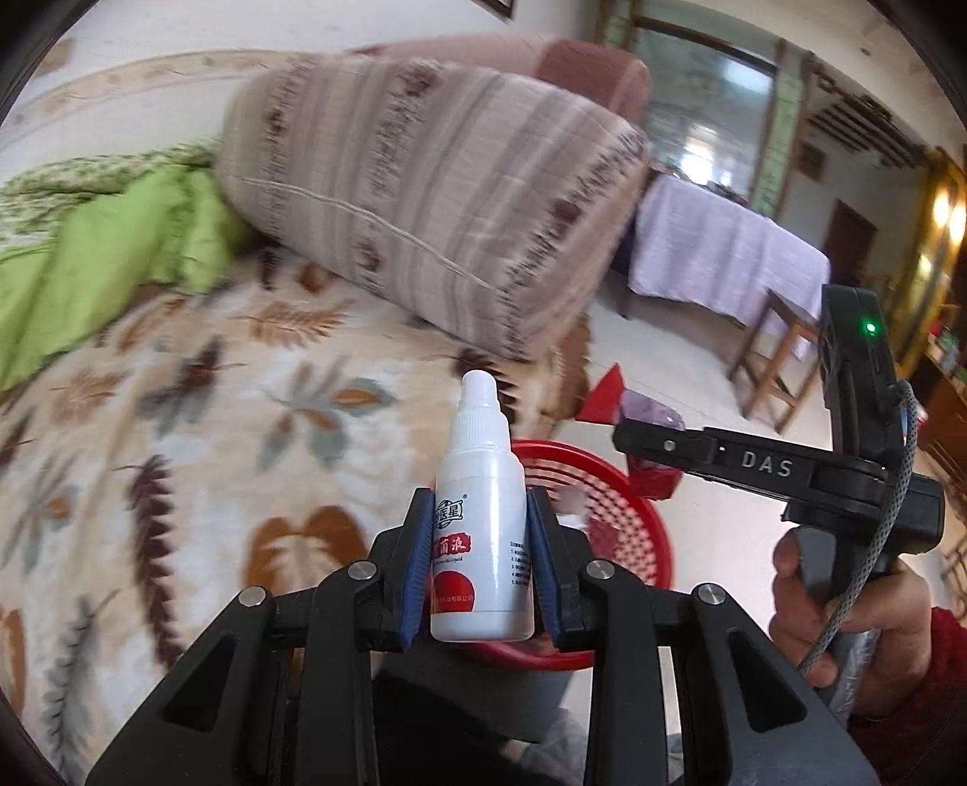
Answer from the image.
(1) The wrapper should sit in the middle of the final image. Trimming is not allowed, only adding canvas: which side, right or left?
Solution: right
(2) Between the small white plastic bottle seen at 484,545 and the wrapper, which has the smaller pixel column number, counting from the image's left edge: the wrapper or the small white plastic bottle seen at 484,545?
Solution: the small white plastic bottle
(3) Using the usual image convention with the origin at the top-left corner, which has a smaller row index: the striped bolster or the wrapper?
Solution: the striped bolster
